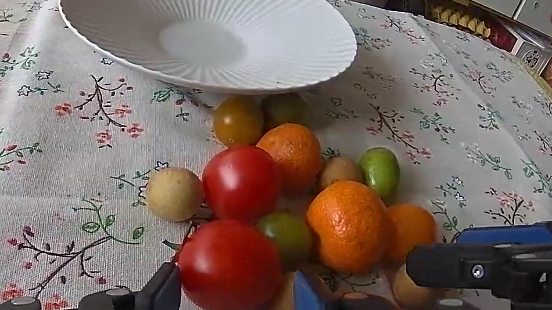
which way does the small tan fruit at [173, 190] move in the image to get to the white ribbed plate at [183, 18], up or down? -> up
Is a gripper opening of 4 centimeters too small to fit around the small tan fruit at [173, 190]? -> No
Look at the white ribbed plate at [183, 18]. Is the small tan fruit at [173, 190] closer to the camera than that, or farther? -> closer
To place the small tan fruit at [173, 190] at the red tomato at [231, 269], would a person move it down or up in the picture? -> down
